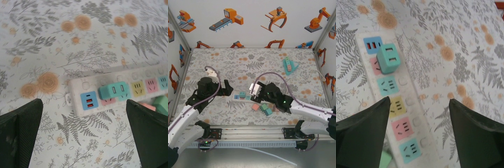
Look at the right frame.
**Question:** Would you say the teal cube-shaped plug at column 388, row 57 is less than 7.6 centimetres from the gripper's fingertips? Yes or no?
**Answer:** no

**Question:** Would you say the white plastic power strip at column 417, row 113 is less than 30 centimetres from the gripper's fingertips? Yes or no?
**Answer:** yes

